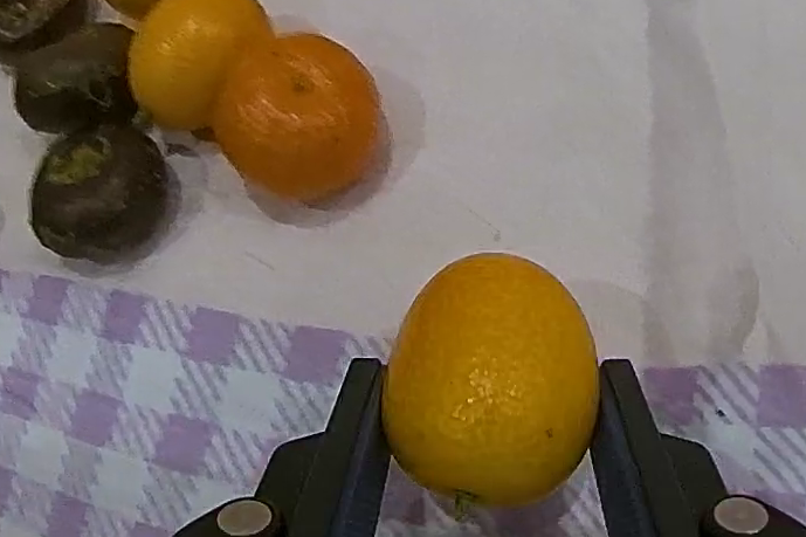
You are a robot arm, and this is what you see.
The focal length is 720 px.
[request] Suppose the round yellow-orange citrus fruit located at (489, 386) gets packed so it sits right over the tangerine located at (301, 112). In the photo, does the round yellow-orange citrus fruit located at (489, 386) move left or right?
a: left
b: right
[reply] a
[request] If the round yellow-orange citrus fruit located at (489, 386) and the tangerine located at (301, 112) traded places, would the tangerine located at (301, 112) end up to the right or left of the round yellow-orange citrus fruit located at (489, 386)?
a: left
b: right
[reply] b
